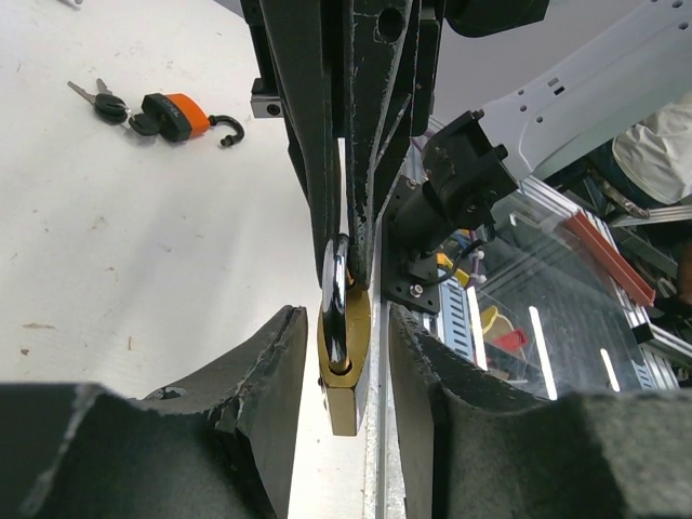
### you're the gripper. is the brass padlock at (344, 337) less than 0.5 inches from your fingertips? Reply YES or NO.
NO.

